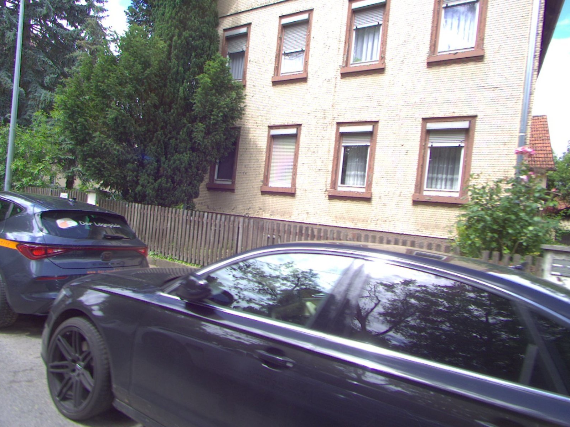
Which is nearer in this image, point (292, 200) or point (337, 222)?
point (337, 222)

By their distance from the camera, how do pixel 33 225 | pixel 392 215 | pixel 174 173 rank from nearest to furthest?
pixel 33 225
pixel 392 215
pixel 174 173

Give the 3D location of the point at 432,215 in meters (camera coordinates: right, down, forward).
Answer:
(3.24, 0.03, 7.85)

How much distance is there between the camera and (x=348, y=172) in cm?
920

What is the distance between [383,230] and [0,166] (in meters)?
12.4

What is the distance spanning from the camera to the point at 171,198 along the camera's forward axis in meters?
8.81

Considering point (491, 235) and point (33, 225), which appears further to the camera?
point (491, 235)

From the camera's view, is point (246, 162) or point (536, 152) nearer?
point (536, 152)

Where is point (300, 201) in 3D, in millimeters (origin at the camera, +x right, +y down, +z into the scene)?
(415, -299, 9382)

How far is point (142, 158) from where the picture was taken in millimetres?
8497

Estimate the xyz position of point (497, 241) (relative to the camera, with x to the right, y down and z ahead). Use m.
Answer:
(3.44, 0.43, 5.84)

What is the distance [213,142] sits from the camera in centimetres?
921

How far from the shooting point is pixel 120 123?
7919 millimetres

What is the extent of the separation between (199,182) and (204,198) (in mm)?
1594

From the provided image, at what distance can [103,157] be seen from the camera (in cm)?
897

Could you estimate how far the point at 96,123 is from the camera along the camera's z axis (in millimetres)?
8718

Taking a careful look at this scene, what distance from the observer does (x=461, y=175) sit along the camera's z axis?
25.3 feet

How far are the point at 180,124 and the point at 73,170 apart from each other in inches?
277

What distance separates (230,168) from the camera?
10.9 meters

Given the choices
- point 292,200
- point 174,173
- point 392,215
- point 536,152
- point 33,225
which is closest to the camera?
point 33,225

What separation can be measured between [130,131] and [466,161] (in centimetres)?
749

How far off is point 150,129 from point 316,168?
426 centimetres

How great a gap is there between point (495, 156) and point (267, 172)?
215 inches
